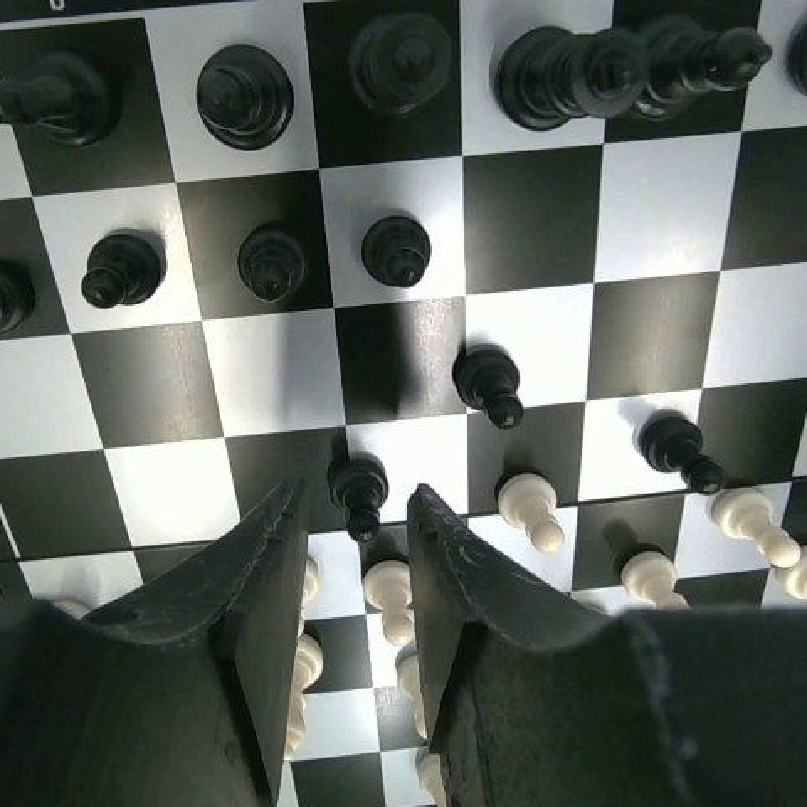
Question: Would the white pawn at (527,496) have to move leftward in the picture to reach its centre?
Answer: yes

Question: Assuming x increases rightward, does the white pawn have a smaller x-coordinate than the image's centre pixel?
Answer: no

